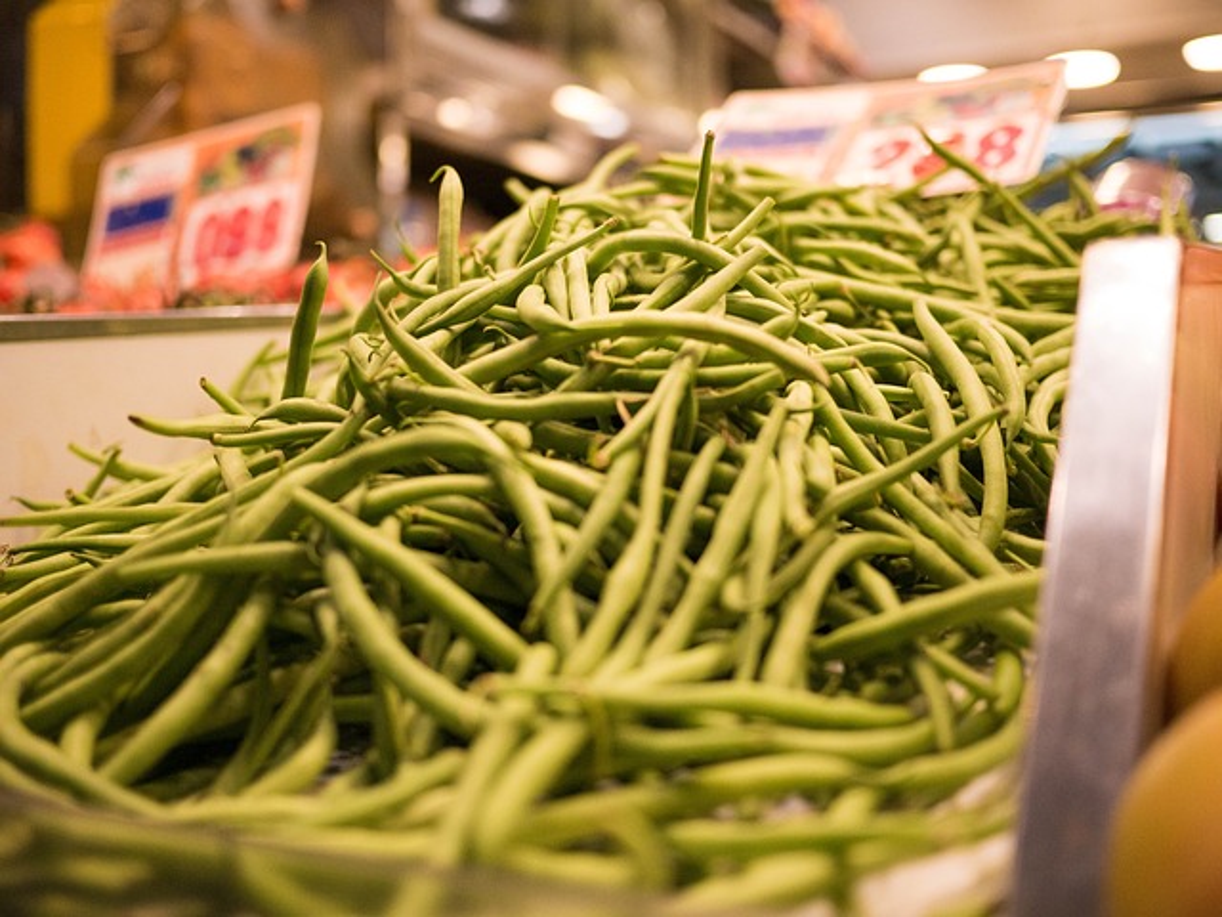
How far into the scene is the price tag with red numbers near x=919, y=115, counting from the camera in metres? Use a full sentence.
In camera coordinates, the price tag with red numbers near x=919, y=115 has a depth of 1.119 m.
The green bean near x=974, y=409 is it farther from camera than point x=587, y=667? Write 1 for yes and 0 for no.
1
Tell me if point x=569, y=707 is nearer to the camera than 0.4 m. Write 1 for yes and 0 for no.
0
What depth does the camera see point x=273, y=566 at in metres? Use a full sentence.
By my estimate, point x=273, y=566 is 0.704 m from the camera.
Need depth of point x=965, y=642 from the camera. (in metres) Use a full sentence.
Along the camera's viewing axis, point x=965, y=642 is 0.710 m out.
What's the 3D distance the green bean near x=974, y=409 to point x=569, y=707 in metres? Use a full sentence.
Going straight from the green bean near x=974, y=409 to point x=569, y=707 covers 0.229 m.
What's the straight distance from point x=273, y=566 over to the price tag with red numbers near x=919, y=115 in metres? Use a full sentence.
Point x=273, y=566 and the price tag with red numbers near x=919, y=115 sit about 0.570 m from each other.
